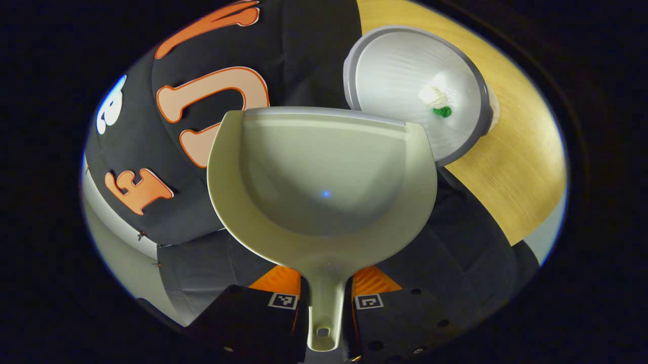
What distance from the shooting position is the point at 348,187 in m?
0.11

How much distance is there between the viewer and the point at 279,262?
0.08 m

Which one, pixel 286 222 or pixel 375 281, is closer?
pixel 375 281

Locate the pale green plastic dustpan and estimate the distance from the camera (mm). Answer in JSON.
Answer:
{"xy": [324, 187], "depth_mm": 112}

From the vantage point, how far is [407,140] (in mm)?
109

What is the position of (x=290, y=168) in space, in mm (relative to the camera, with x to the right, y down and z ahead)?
(-23, -13, 109)

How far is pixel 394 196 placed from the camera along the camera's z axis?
0.373 ft

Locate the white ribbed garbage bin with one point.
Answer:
(458, 147)

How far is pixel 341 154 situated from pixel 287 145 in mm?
38

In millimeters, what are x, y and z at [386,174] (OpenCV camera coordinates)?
(45, -8, 111)

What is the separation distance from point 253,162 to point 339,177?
63 millimetres

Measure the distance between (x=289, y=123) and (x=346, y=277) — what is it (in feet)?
0.38

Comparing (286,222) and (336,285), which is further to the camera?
(286,222)

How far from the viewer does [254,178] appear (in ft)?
0.36

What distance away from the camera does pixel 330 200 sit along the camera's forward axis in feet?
0.37

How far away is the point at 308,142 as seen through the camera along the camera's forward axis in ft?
0.34

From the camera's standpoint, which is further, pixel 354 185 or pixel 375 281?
pixel 354 185

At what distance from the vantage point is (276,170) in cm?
11.0

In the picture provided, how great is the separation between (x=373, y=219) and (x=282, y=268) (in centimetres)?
7.6
